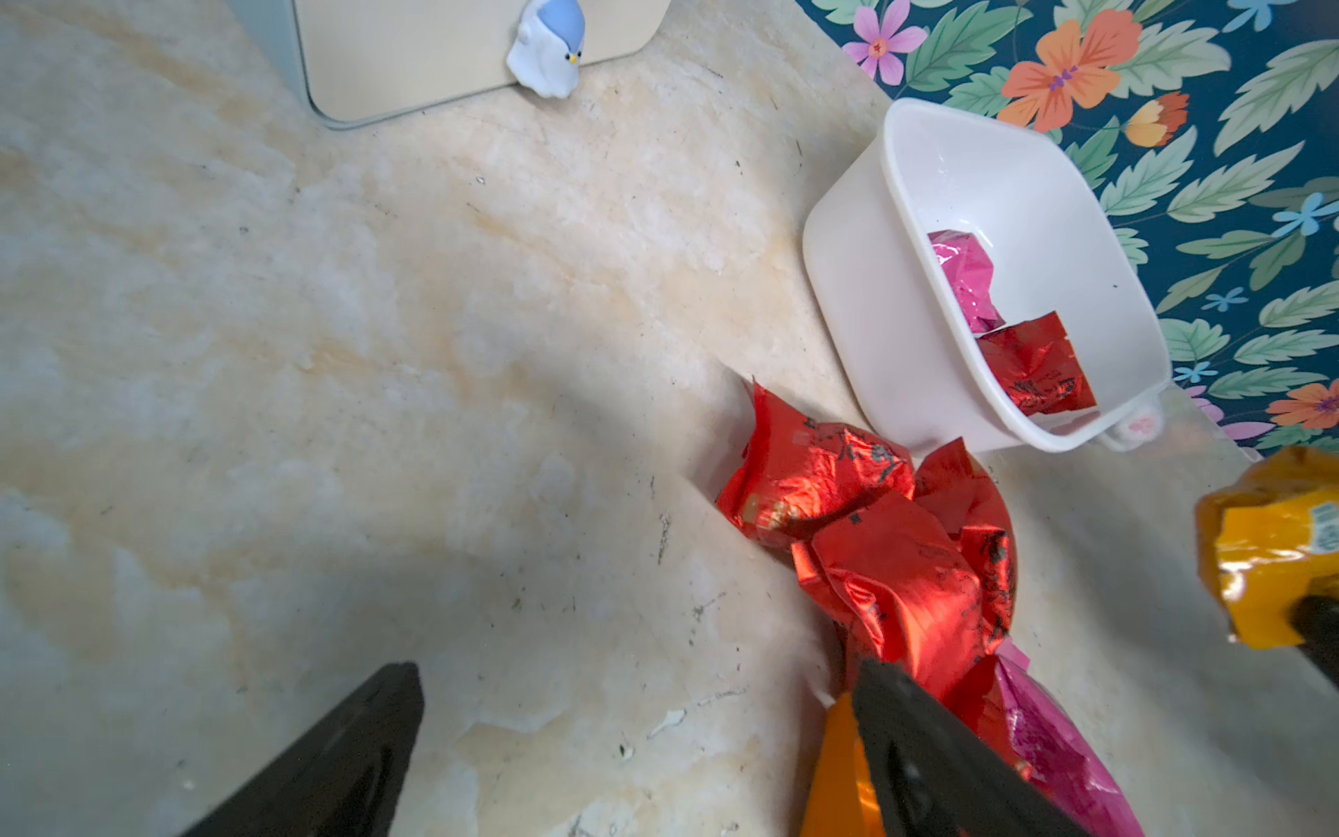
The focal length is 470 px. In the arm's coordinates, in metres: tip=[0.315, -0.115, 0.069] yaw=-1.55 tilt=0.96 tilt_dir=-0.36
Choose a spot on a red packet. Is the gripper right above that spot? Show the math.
Red packet: at (816, 469)
Where the gripper would land: (562, 665)
Gap right in the picture ≈ 0.079 m
Gap up in the picture ≈ 0.059 m
Picture right, in the arm's axes = (cos(yaw), sin(yaw)) = (cos(-1.55), sin(-1.55)) = (0.021, -1.000)
Picture up, in the arm's axes = (-sin(yaw), cos(yaw)) = (1.000, 0.021)
Move = gap right * picture right + gap up * picture up = 0.079 * (0.021, -1.000) + 0.059 * (1.000, 0.021) = (0.061, -0.078) m
New position = tip + move = (0.315, -0.115) + (0.061, -0.078) = (0.376, -0.193) m
Length of the move = sqrt(0.061^2 + (-0.078)^2) = 0.099 m
Lined up (within 0.02 m)? 0.099 >= 0.02, so no
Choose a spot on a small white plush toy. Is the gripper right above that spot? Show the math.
Small white plush toy: at (551, 33)
Where the gripper would land: (562, 665)
Gap right in the picture ≈ -0.032 m
Gap up in the picture ≈ 0.195 m
Picture right, in the arm's axes = (cos(yaw), sin(yaw)) = (cos(-1.55), sin(-1.55)) = (0.021, -1.000)
Picture up, in the arm's axes = (-sin(yaw), cos(yaw)) = (1.000, 0.021)
Move = gap right * picture right + gap up * picture up = -0.032 * (0.021, -1.000) + 0.195 * (1.000, 0.021) = (0.194, 0.036) m
New position = tip + move = (0.315, -0.115) + (0.194, 0.036) = (0.509, -0.079) m
Length of the move = sqrt(0.194^2 + 0.036^2) = 0.197 m
Lined up (within 0.02 m)? 0.197 >= 0.02, so no
